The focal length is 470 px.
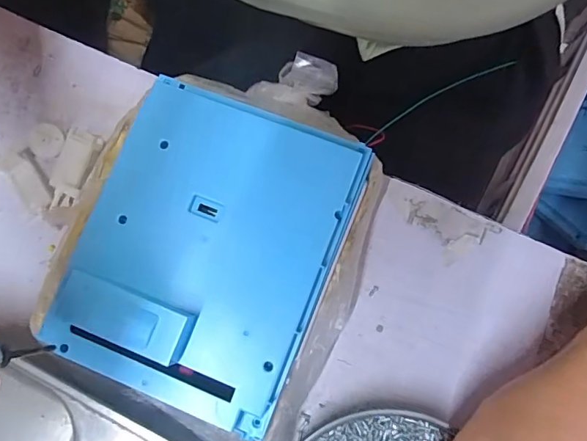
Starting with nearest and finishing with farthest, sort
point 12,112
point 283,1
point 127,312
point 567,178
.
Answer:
point 127,312 < point 283,1 < point 12,112 < point 567,178

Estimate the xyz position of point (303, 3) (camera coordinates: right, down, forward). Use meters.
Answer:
(0.006, -0.124, 0.267)

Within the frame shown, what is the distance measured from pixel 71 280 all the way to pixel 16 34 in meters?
0.218

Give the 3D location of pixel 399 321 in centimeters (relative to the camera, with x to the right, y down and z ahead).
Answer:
(6.4, 6.1, 28.6)

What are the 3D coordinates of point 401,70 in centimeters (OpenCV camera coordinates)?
(9.6, -13.4, 42.3)

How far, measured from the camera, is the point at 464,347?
11.16 inches

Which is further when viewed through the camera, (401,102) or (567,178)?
(567,178)

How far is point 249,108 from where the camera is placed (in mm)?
251

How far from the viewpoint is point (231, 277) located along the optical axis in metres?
0.231

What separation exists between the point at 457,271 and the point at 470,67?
0.201 metres

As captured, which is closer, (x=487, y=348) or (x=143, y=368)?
(x=143, y=368)

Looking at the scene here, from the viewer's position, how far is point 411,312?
0.287 metres

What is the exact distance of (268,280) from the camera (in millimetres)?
231

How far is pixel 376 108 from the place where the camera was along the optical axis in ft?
1.412

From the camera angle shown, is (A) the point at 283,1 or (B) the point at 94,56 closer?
(A) the point at 283,1

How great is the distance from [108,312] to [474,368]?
0.688 ft

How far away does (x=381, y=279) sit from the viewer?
29.1 cm

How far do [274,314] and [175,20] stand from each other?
320mm

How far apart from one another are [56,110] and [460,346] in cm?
30.6

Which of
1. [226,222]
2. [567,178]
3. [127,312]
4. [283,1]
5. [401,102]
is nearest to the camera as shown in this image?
[127,312]

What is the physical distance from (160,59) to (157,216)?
25.2 cm

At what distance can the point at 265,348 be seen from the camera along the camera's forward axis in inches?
8.81

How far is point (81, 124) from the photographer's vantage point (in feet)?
1.033
